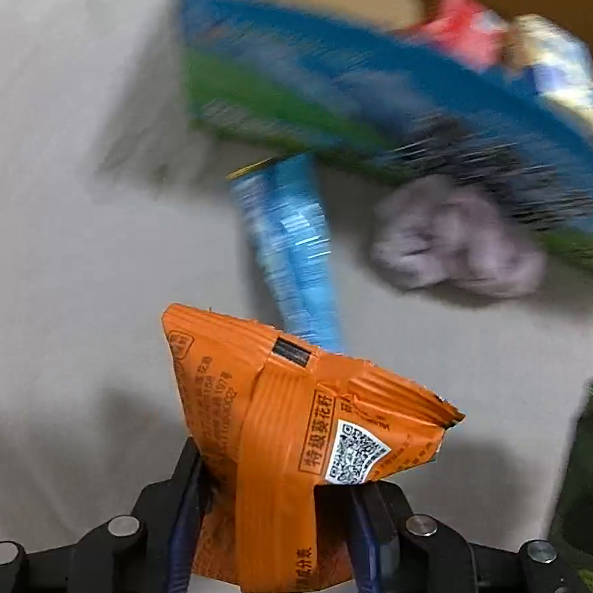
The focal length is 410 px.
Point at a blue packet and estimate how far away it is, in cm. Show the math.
Pixel: (296, 258)
Edges: (257, 267), (329, 250)
Size in the image = √((329 - 257)² + (267 - 250)²) = 74 px
True size ≈ 4.0 cm
Depth = focal length × true size / size in the image = 410 × 4.0 / 74 = 22.2 cm
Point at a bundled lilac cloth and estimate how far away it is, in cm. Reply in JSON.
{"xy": [455, 246], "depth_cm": 21.5}
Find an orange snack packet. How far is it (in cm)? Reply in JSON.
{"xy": [299, 440], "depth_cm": 8.5}
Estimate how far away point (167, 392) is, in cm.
20.8
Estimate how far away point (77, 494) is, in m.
0.196
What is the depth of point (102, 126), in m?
0.218
